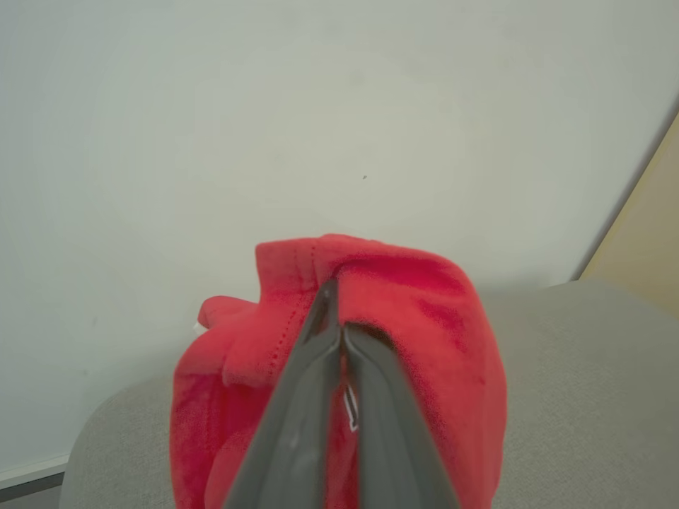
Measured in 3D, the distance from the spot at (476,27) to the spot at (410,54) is 101 millimetres.
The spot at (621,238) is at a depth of 759 millimetres.
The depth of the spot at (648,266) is 711 millimetres.
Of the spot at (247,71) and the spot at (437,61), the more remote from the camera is the spot at (437,61).
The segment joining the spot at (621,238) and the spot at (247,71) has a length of 861 millimetres.
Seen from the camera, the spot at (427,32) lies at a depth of 416 millimetres.
